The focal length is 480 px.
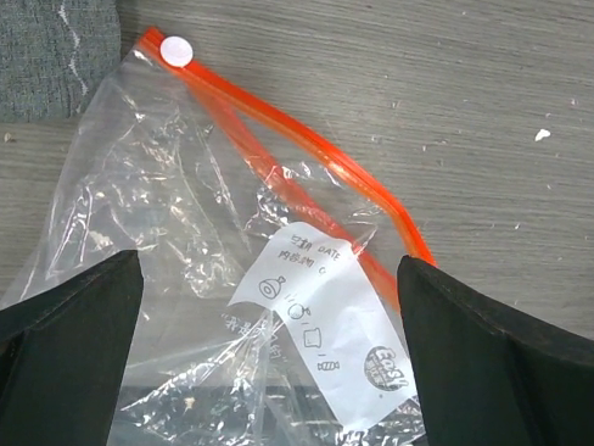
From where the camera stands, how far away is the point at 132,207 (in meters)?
0.260

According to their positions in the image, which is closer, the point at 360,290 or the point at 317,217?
the point at 360,290

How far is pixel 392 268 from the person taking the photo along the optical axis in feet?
1.045

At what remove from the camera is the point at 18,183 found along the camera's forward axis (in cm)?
24.0

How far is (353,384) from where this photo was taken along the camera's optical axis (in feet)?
0.859

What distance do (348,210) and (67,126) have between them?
0.165 metres

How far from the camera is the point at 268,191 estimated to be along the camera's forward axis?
0.277 metres

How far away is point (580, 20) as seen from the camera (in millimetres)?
289

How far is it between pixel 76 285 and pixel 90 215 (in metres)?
0.158

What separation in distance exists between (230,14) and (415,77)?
0.364ft

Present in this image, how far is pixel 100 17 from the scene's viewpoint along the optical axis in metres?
0.205

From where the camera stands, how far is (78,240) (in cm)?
25.9

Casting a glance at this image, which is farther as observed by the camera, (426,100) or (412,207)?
(412,207)

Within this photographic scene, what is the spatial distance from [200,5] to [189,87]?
0.040 m

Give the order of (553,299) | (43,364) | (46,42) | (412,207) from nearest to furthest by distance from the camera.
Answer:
(43,364)
(46,42)
(412,207)
(553,299)

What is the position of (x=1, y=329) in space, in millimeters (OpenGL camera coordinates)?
(-54, -20, -85)

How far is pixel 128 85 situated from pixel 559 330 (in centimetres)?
21.9

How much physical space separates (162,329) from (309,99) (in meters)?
0.164

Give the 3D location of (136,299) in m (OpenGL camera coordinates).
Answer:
(-0.049, -0.023, -0.144)

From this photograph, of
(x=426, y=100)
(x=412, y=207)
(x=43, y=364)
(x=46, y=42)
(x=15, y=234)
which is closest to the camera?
(x=43, y=364)

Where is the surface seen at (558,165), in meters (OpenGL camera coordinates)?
(0.173, 0.039, -0.322)

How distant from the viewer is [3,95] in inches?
7.95

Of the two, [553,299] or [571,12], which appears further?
[553,299]
